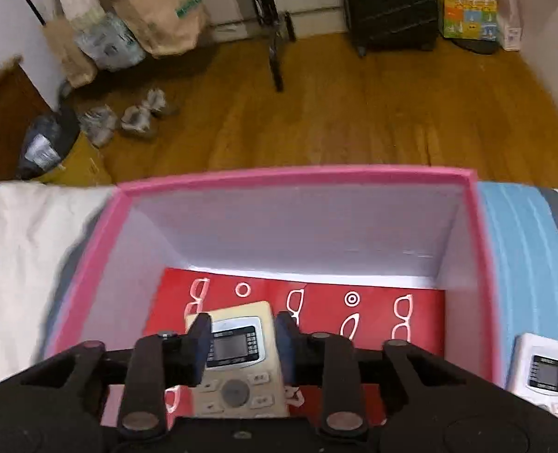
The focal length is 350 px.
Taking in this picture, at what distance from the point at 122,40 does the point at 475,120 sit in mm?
1289

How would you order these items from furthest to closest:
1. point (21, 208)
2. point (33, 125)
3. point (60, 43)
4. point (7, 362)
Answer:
point (60, 43) → point (33, 125) → point (21, 208) → point (7, 362)

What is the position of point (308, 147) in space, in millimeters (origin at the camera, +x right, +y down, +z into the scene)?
(86, -227, 979)

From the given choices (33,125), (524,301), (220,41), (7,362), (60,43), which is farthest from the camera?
(220,41)

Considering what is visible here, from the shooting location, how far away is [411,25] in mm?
1096

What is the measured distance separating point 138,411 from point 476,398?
69 millimetres

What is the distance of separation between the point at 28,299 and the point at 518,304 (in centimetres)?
48.7

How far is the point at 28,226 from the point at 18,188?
11.8cm

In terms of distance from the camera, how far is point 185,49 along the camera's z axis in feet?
3.76

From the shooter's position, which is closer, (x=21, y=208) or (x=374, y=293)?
(x=374, y=293)

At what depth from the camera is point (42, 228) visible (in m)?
0.39

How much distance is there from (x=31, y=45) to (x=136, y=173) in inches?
32.89

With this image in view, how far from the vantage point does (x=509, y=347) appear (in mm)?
191

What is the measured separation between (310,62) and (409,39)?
0.41 metres

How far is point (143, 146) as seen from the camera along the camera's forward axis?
3.743 feet

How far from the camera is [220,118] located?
1.14 metres

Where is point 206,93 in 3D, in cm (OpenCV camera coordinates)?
(-27.2, -51.8, 125.1)

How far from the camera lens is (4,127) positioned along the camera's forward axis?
28.85 inches

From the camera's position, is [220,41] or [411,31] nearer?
[411,31]

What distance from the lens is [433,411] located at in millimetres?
56

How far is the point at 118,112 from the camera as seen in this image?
1287 mm

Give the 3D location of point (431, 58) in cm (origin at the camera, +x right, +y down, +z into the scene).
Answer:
(60.5, -65.1, 114.0)
